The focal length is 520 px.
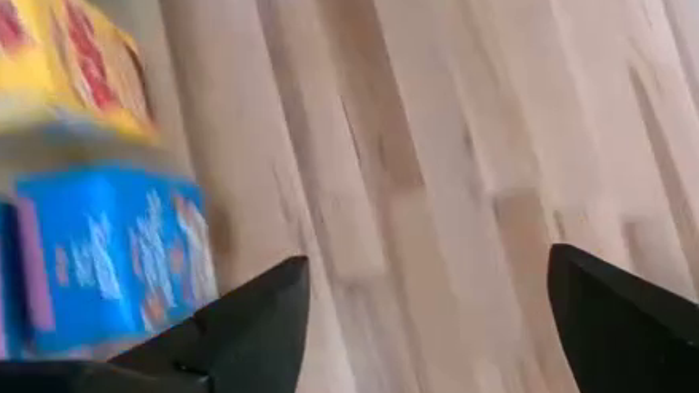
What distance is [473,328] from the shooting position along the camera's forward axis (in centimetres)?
38.1

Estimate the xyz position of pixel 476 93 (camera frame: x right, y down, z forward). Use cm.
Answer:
(9.8, -7.9, 39.0)

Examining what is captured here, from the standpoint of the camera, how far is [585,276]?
0.086m

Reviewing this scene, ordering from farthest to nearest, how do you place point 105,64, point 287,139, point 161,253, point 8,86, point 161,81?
point 287,139, point 161,81, point 105,64, point 161,253, point 8,86

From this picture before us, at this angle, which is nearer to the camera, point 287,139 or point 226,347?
point 226,347

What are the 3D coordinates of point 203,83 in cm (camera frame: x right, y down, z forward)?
(-11.0, -8.5, 39.6)

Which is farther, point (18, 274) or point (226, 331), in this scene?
point (18, 274)

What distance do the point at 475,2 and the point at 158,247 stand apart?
0.958ft

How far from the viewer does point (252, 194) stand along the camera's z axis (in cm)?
39.0

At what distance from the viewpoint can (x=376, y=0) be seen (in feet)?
1.298

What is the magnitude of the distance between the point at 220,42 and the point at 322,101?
90mm

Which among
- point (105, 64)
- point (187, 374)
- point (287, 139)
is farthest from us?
point (287, 139)

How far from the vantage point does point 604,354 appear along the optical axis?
8.2 cm

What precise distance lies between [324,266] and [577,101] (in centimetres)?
23.1

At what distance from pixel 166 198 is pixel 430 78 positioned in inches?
8.43

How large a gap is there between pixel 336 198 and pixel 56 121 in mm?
196

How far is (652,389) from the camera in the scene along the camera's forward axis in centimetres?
7.0

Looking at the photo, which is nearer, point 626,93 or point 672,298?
point 672,298

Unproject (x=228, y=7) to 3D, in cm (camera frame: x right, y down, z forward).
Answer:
(-9.2, -14.5, 39.8)

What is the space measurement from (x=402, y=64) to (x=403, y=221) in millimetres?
120

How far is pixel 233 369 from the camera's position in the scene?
2.62 inches

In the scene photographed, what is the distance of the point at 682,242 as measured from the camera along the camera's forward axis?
1.247 ft

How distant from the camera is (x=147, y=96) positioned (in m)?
0.344
